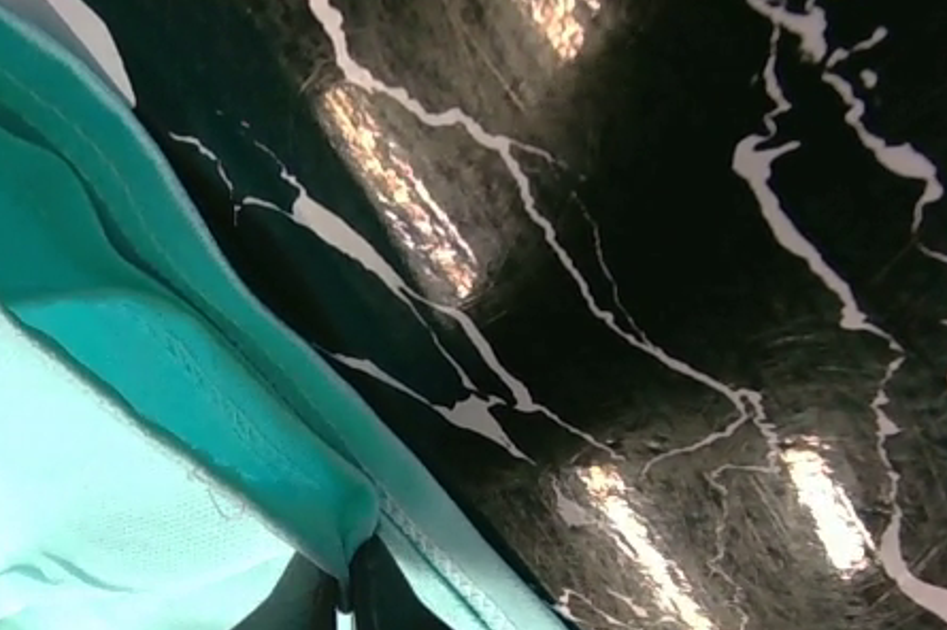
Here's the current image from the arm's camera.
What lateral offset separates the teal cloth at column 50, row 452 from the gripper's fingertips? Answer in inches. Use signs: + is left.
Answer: 2.4
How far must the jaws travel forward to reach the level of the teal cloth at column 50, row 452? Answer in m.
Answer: 0.029
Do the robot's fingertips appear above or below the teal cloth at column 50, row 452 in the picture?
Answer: below
